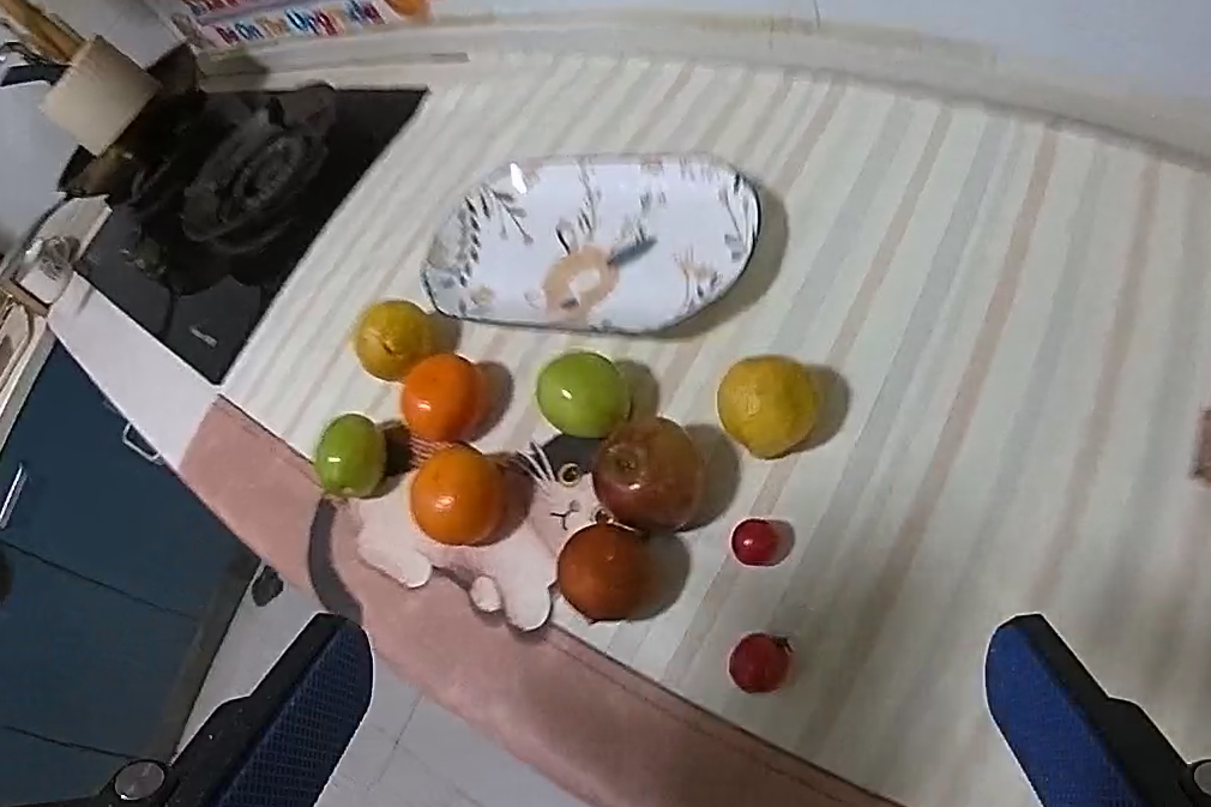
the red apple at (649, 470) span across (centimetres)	6
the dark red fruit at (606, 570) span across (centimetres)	5
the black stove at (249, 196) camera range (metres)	0.76
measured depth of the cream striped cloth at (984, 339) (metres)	0.43
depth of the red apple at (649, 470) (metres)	0.40
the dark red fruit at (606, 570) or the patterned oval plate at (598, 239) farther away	patterned oval plate
